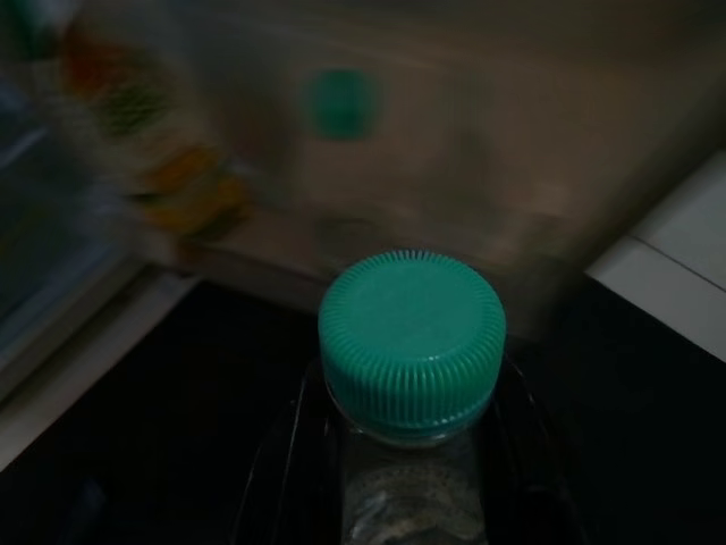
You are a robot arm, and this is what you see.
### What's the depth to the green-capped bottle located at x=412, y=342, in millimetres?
Close to 67 millimetres.

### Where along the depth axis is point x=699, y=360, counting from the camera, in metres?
Point x=699, y=360 sits about 0.511 metres away.

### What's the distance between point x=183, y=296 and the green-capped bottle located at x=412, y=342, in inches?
About 21.7 inches.

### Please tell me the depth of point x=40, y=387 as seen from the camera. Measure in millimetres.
Roughly 526 millimetres.

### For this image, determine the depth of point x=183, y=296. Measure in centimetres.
Close to 56.6 centimetres.

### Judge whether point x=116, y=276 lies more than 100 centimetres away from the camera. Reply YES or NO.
NO

